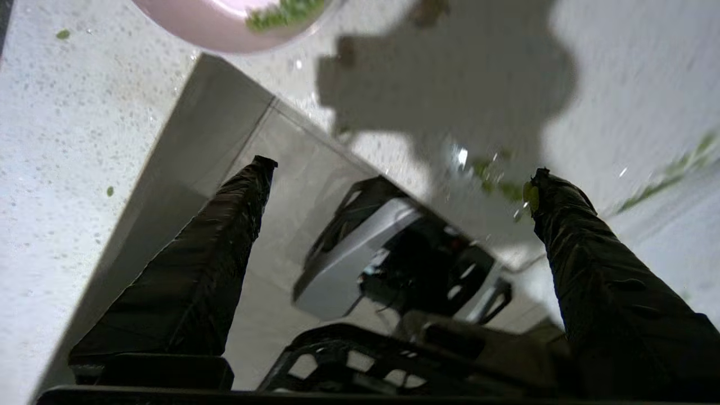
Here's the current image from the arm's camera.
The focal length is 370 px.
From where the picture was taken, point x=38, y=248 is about 28.3 centimetres away.
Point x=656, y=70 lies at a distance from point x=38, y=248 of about 44.4 centimetres.
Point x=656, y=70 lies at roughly 21.4 centimetres from the camera.
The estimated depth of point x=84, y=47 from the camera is 21.0 centimetres.
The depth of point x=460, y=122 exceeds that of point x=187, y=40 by 4.0 centimetres.
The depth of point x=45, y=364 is 36.0 centimetres.
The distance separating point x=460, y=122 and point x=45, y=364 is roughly 44.7 centimetres.
